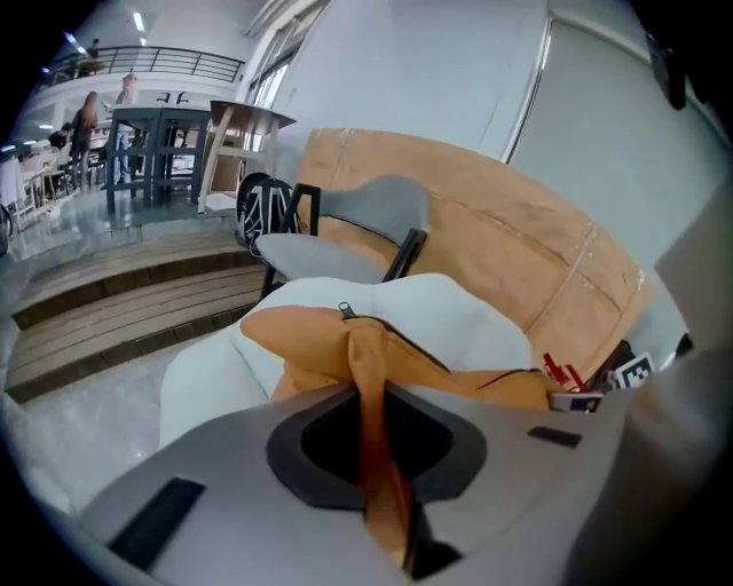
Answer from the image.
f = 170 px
how far is point (457, 253) from point (377, 151) in real life
24.6 in
Point (430, 155) or point (377, 151), farther from camera?
point (377, 151)
Please report the distance between the lens and point (457, 253).
25.3 in
How far into the scene is point (253, 280), counting from the camera?
32.8 in
How far does the camera sit from point (485, 365)?
11.7 in
Now find how far point (361, 279) is from point (485, 365).
14.8 in
